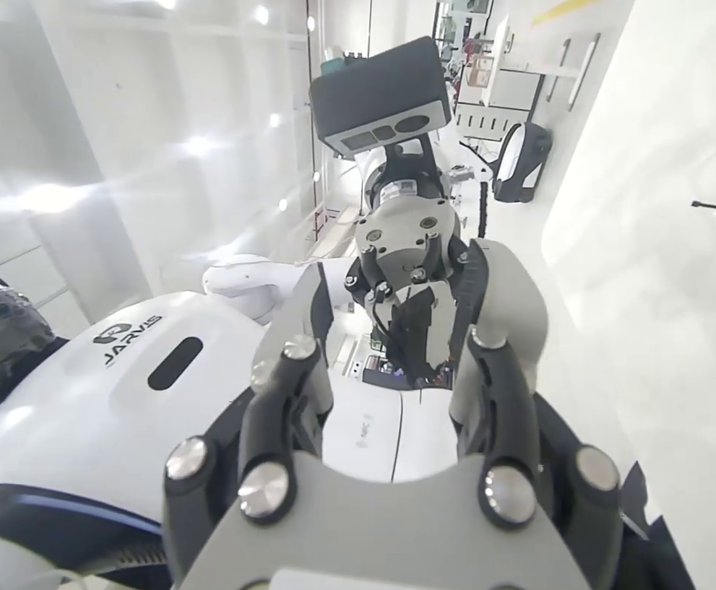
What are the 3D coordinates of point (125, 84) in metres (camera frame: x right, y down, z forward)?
(-2.787, -2.584, 3.962)

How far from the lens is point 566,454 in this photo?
2.66 inches

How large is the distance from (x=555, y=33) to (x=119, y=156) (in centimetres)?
512.1

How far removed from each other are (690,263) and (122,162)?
531.5 cm

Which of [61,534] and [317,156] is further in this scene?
[317,156]

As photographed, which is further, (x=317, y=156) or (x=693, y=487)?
(x=317, y=156)

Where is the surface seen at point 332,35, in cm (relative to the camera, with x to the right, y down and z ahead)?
(-50.3, -536.4, 616.8)

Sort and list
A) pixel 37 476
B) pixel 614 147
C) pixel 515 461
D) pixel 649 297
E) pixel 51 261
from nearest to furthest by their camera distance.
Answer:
pixel 515 461 < pixel 649 297 < pixel 37 476 < pixel 614 147 < pixel 51 261

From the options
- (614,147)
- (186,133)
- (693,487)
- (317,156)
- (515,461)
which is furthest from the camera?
(317,156)

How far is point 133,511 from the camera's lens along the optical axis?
33.9 centimetres

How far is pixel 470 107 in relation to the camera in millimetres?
3197

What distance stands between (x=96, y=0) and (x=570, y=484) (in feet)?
18.425

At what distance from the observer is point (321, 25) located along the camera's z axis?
6.069m

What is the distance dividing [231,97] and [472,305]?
246.18 inches

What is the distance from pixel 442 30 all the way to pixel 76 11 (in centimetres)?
533.1

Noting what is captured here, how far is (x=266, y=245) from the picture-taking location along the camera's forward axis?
6.645 m

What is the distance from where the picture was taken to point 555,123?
2510 millimetres

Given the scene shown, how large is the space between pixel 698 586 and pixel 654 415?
10.8cm

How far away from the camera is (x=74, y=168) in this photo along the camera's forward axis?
3943 millimetres

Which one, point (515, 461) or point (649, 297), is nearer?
point (515, 461)

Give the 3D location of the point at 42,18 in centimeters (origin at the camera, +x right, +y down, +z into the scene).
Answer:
(-314.1, -279.6, 327.4)

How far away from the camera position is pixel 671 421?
0.807ft

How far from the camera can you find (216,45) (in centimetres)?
465.3
